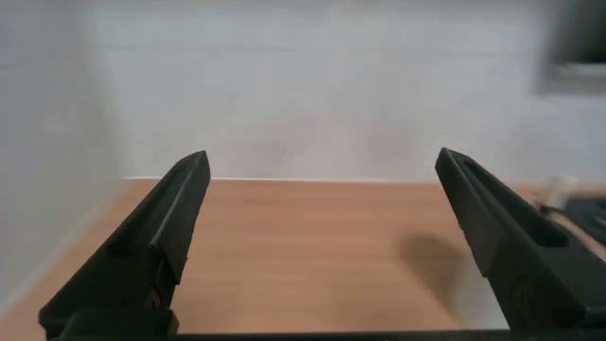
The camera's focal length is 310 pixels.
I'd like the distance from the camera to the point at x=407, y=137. approx. 95.0 centimeters
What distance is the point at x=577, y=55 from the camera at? approx. 76.4 centimeters
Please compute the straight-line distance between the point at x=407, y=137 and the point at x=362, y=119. approx. 16.0 centimeters
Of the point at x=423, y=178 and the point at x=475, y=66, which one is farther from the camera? the point at x=423, y=178
